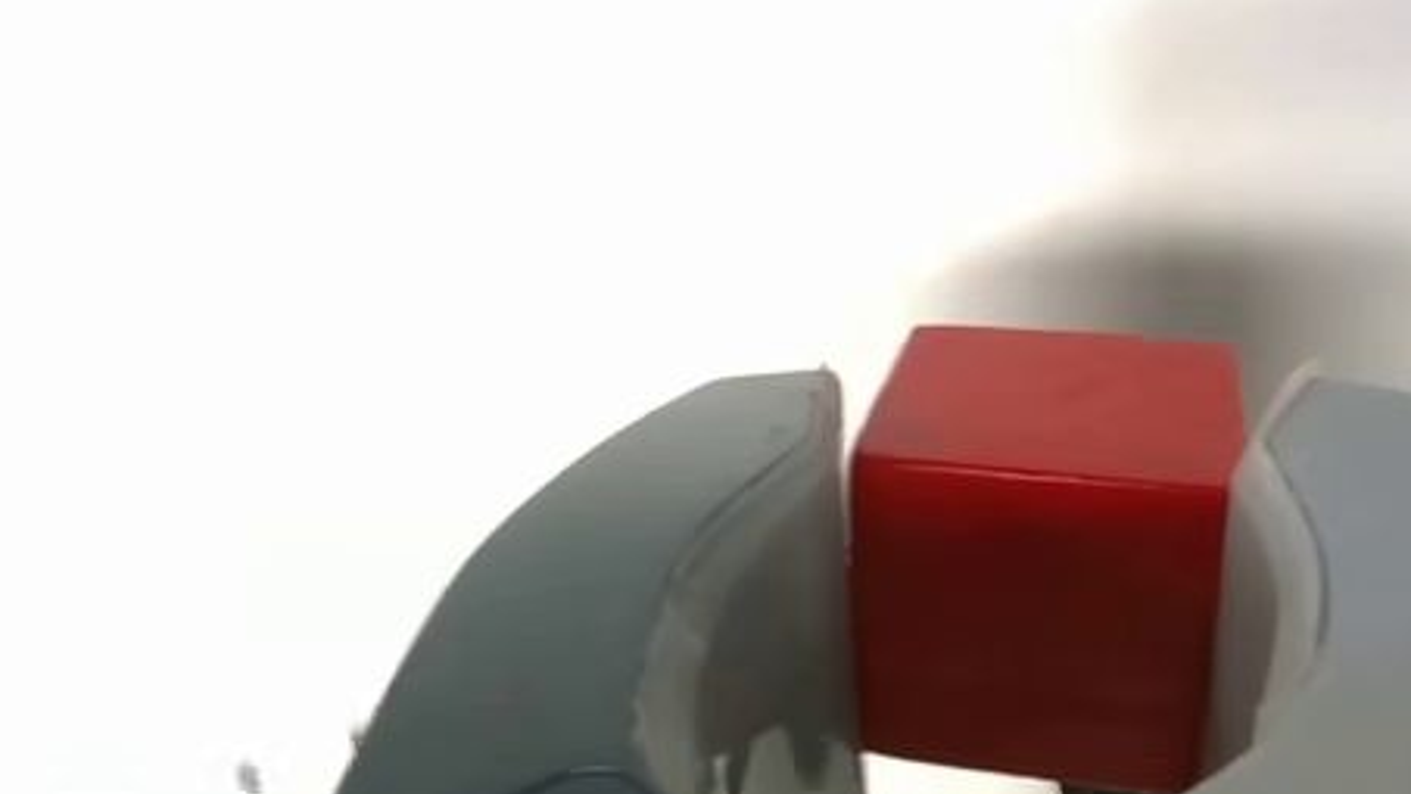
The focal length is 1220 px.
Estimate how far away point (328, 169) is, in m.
0.26
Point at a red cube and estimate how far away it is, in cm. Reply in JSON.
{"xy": [1048, 555], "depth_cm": 11.5}
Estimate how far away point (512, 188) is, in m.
0.26
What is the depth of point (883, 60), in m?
0.23
